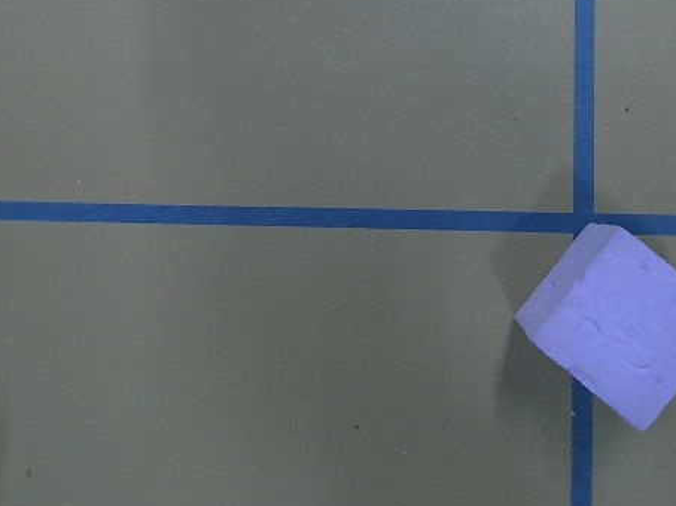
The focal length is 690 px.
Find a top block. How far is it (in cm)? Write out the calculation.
Pixel: (614, 313)
Edge pixels: (576, 377), (669, 264)
Span in the image = √((669 − 576)² + (377 − 264)²) = 146 px
Real span ≈ 6.0 cm
Depth = focal length × real span ÷ span in the image = 690 × 6.0 ÷ 146 = 28.4 cm
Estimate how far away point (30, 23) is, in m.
0.374
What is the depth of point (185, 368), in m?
0.354
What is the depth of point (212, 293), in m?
0.356
